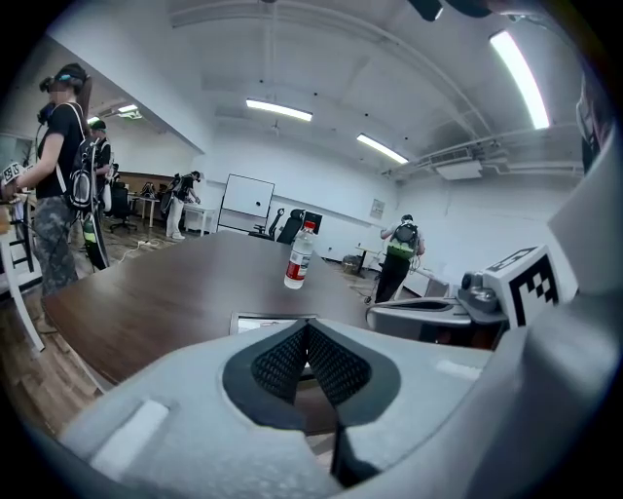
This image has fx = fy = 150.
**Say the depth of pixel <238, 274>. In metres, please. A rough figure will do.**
about 0.5m

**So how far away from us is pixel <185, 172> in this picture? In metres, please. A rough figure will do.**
about 2.9m

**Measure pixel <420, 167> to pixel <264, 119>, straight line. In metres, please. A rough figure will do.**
about 4.0m

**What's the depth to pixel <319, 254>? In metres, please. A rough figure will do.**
about 4.2m

